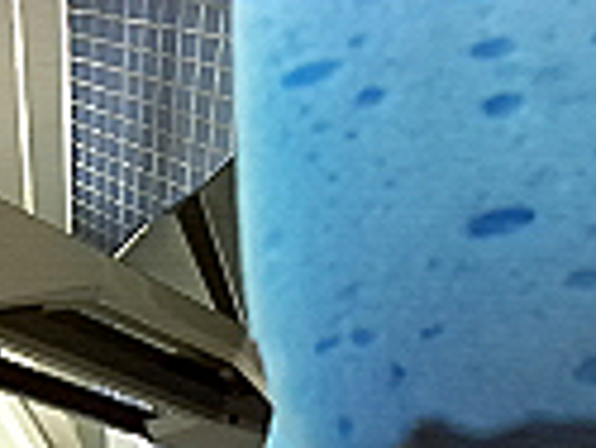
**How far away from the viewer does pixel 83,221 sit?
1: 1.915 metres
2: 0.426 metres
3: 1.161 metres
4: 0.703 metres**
3

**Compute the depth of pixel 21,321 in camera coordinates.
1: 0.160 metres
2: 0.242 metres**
2

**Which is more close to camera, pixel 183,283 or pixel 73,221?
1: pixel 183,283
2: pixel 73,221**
1

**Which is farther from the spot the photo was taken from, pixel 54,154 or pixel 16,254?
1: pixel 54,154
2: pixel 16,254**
1

